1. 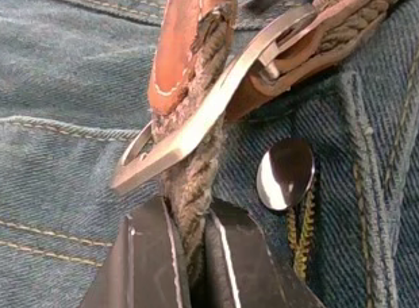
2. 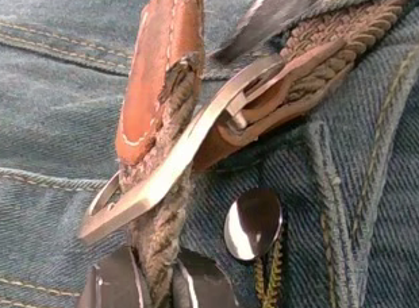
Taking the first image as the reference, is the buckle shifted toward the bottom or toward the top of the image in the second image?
Toward the bottom
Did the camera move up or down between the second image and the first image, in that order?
Down
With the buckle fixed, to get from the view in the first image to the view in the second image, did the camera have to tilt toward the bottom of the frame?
No
